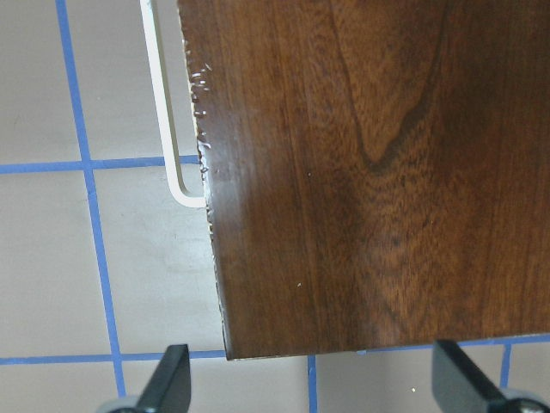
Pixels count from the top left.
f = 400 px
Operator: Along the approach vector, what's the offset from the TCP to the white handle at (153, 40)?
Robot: ~4.9 inches
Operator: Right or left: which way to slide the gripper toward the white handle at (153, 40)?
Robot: left
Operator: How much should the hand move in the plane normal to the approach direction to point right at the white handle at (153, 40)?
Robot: left 3.8 inches, up 6.1 inches
